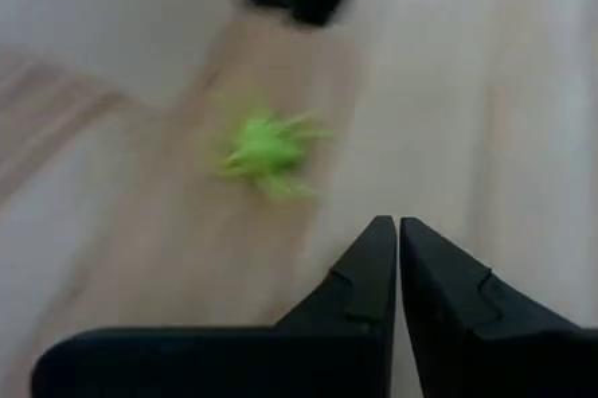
Distance and direction, both horizontal and vertical, from the gripper's aim to the tiny yellow-green spidery decoration?
(A) left: 3.4 cm; up: 2.0 cm
(B) right: 3.4 cm; up: 2.0 cm
A
remaining end effector advance to the tiny yellow-green spidery decoration?
0.9 cm
